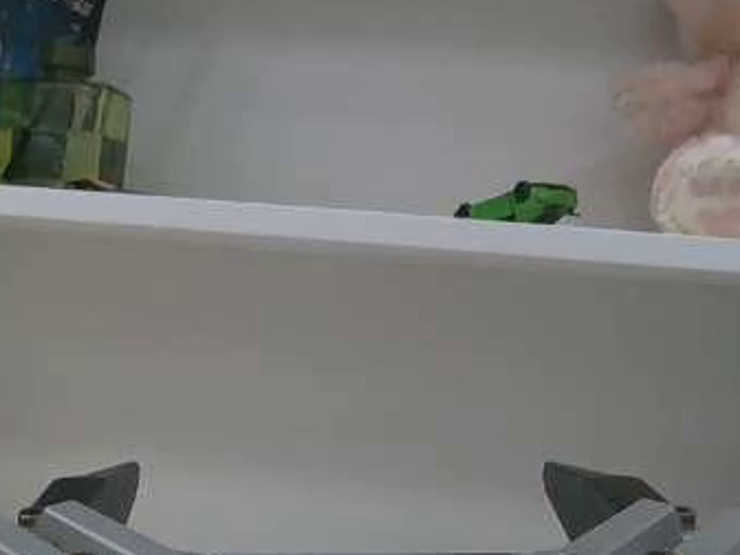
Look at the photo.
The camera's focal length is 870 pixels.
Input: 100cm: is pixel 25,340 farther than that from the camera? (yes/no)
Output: No.
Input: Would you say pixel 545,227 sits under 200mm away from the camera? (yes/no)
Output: No.
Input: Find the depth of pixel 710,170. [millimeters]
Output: 510mm.
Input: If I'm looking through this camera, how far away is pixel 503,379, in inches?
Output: 28.2in.
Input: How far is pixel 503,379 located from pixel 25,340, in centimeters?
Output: 41.1cm.
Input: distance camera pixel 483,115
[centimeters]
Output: 72.2cm.
